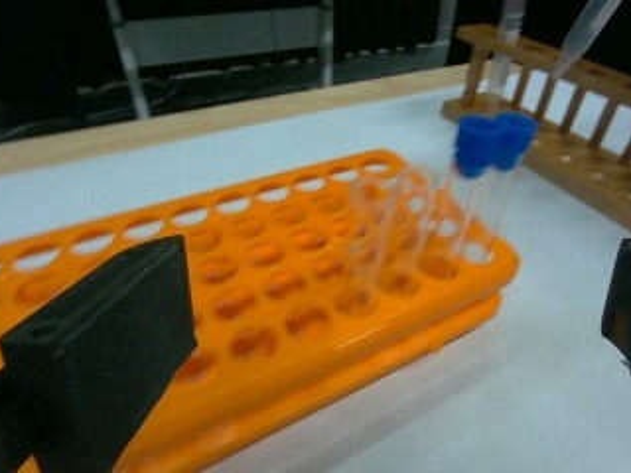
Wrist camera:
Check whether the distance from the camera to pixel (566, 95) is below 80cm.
yep
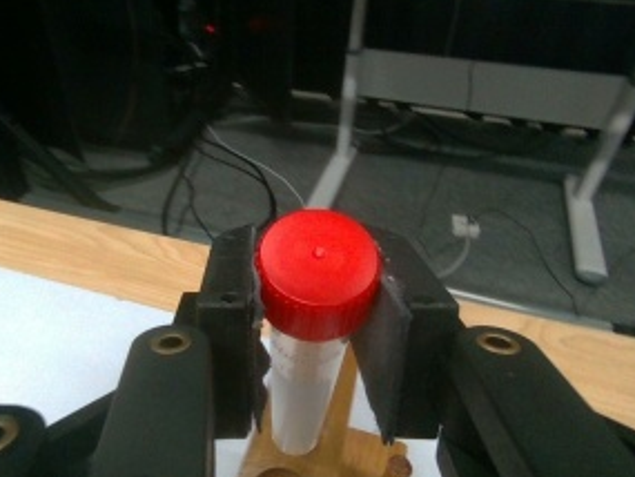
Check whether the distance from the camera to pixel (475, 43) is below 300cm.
yep
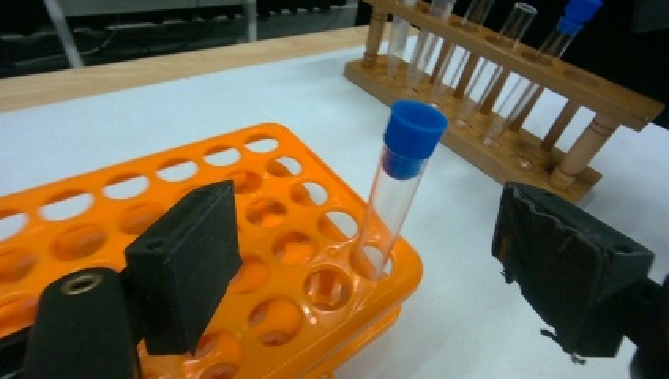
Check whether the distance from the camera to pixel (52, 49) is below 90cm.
nope
